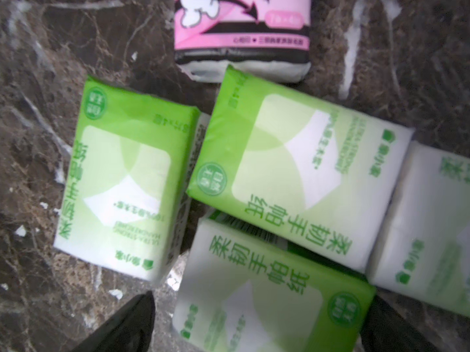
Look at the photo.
- please estimate depth for the pink packet at [240, 25]
Round it. Say it as you would aloud.
- Eight centimetres
- Estimate the vertical offset, in the gripper's frame, from the end-effector axis to the pink packet at [240, 25]. Round it. Say it as you would aloud.
- Ten centimetres up
